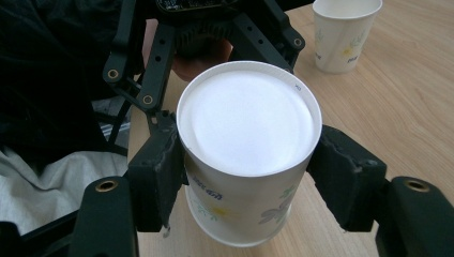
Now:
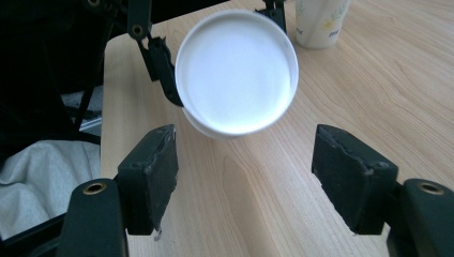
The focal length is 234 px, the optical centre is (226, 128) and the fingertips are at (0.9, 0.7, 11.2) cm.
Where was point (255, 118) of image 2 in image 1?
[270, 161]
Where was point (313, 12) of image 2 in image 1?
[331, 39]
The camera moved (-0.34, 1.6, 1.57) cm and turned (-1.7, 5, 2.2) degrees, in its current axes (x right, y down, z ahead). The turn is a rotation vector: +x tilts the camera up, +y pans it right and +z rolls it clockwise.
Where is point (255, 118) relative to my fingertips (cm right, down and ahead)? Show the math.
In image 1: (270, 161)
Lens distortion: small
Without the rotation = (270, 161) rotated by (1.7, -5, -2.2) degrees = (250, 152)
Shift in y = 152 - 118 = 34 px
Pixels from centre = 152 - 128 = 24 px
Depth = (focal length * move down - pixels from centre * move ahead) / shift = (234 * 1.6 - 24 * 1.57) / 34 = (374.4 - 37.68) / 34 = 336.72 / 34 = 9.9 cm
Right of the camera = (x - centre x) * depth / focal length = (255 - 226) * 9.9 / 234 = 1.2 cm
Down from the camera = (y - centre y) * depth / focal length = (118 - 128) * 9.9 / 234 = -0.4 cm
From the fingertips = (right, down, depth) - fingertips = (1.2, -0.4, 9.9) - (0.9, 0.7, 11.2) = (0.3, -1.1, -1.3) cm
Between the fingers? maybe
